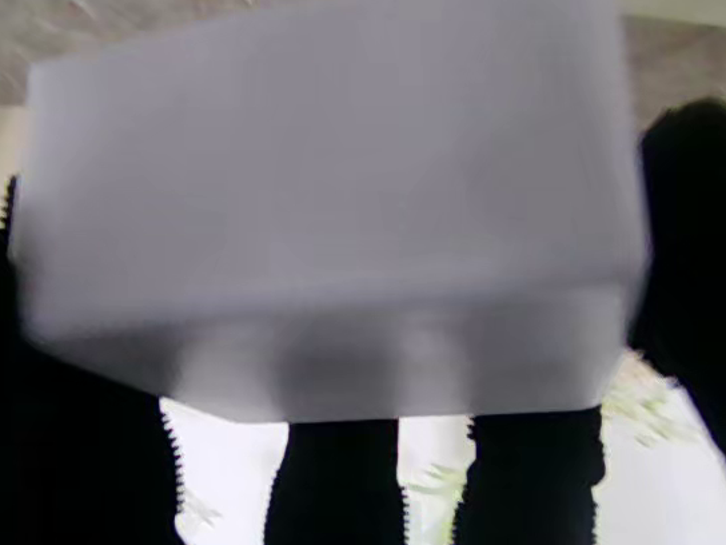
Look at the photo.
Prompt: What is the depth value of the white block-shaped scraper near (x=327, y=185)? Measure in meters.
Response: It's roughly 0.071m from the lens.

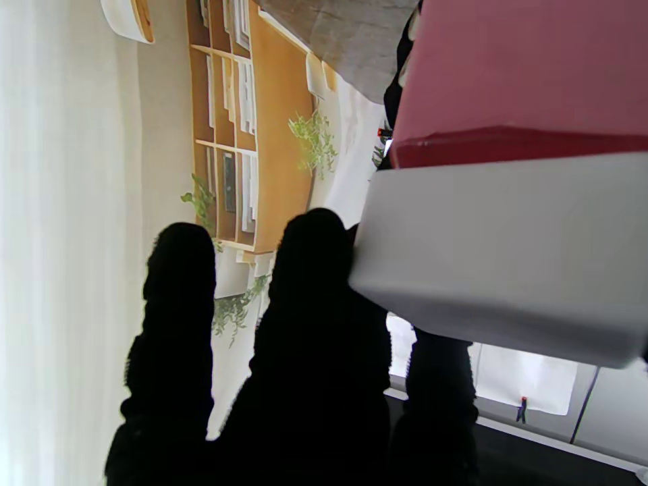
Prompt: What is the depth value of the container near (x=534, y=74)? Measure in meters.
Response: It's roughly 0.074m from the lens.

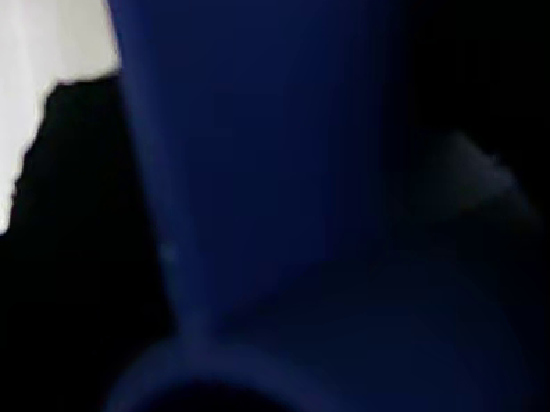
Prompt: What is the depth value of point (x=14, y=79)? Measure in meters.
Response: It's roughly 0.347m from the lens.

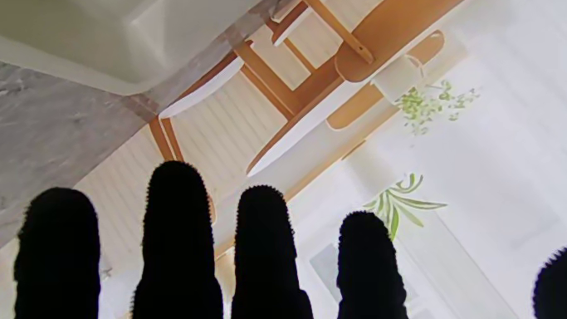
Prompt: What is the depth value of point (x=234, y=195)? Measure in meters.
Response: It's roughly 0.528m from the lens.

